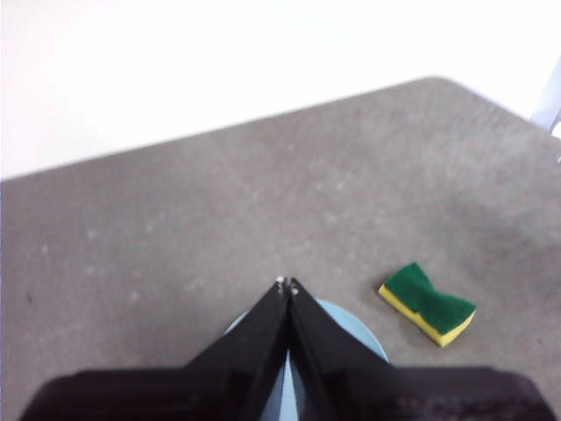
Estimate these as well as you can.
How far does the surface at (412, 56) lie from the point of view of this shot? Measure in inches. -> About 41 inches
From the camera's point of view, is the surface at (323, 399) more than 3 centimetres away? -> Yes
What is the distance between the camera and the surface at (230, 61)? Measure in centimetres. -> About 77 centimetres
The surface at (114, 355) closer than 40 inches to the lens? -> Yes
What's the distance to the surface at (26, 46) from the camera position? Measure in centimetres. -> About 58 centimetres
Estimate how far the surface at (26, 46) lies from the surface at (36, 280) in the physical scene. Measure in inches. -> About 13 inches
